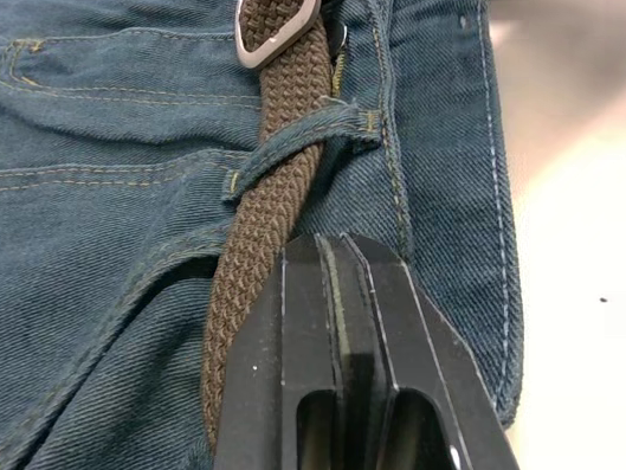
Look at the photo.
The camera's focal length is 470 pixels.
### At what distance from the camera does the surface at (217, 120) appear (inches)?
The surface at (217, 120) sits about 5.2 inches away.

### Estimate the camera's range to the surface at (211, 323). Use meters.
Roughly 0.087 meters from the viewpoint.

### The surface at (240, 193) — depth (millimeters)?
It's 108 millimeters away.

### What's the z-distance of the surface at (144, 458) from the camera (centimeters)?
Roughly 8.2 centimeters from the viewpoint.

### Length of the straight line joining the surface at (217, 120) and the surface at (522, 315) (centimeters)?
About 9.2 centimeters.

